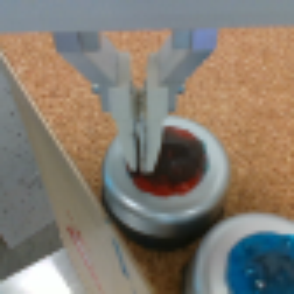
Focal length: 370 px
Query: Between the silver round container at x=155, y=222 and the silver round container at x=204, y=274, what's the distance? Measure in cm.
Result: around 3.4 centimetres
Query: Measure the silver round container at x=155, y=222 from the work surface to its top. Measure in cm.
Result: around 3.9 centimetres
